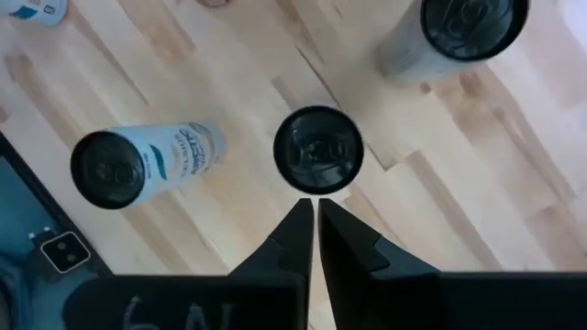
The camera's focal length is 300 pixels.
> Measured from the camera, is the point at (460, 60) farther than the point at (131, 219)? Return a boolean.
False
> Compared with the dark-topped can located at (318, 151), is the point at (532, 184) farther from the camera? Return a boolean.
True
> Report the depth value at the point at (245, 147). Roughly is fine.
343 millimetres.
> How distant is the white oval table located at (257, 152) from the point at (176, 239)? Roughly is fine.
I can't answer that: there isn't a white oval table in the photo.
